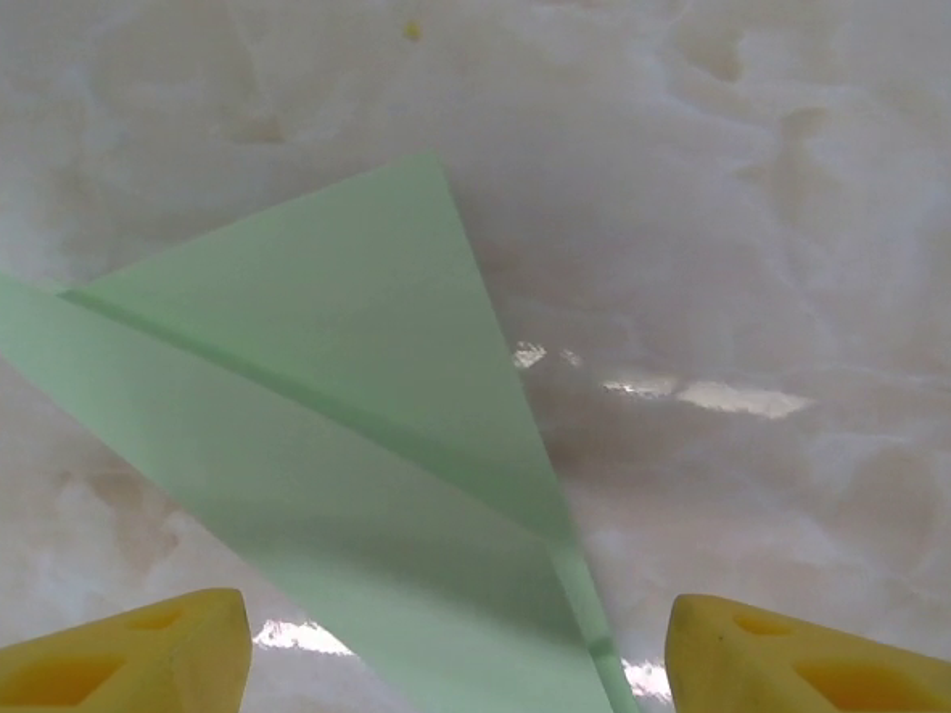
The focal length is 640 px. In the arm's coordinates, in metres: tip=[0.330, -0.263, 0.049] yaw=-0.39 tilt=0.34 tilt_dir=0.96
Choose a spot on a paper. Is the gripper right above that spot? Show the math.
Paper: at (301, 370)
Spot straight below the gripper: (447, 548)
Gap right in the image ~ -0.028 m
Gap up in the image ~ 0.034 m
Image right, in the arm's axes = (cos(yaw), sin(yaw)) = (cos(-0.39), sin(-0.39)) = (0.925, -0.380)
Image up, in the arm's axes = (-sin(yaw), cos(yaw)) = (0.380, 0.925)
Move = gap right * image right + gap up * image up = -0.028 * (0.925, -0.380) + 0.034 * (0.380, 0.925) = (-0.013, 0.042) m
Target = tip + move = (0.330, -0.263) + (-0.013, 0.042) = (0.317, -0.221) m
Distance to move = sqrt((-0.013)**2 + 0.042**2) = 0.044 m
Lined up (within 0.02 m)? 0.044 >= 0.02, so no
